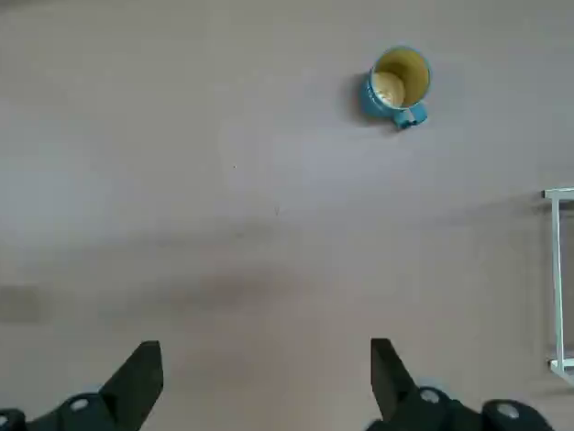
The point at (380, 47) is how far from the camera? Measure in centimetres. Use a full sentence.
The point at (380, 47) sits 55.1 centimetres from the camera.
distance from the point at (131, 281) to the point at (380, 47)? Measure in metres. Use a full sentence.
The distance from the point at (131, 281) to the point at (380, 47) is 0.549 metres.
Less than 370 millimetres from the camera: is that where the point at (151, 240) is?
No.
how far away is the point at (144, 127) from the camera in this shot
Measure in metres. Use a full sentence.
In camera coordinates, the point at (144, 127) has a depth of 0.563 metres.
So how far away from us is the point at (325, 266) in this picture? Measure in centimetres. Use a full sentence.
The point at (325, 266) lies at roughly 58.2 centimetres from the camera.
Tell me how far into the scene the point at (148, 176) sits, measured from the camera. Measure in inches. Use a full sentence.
The z-distance from the camera to the point at (148, 176) is 22.4 inches.
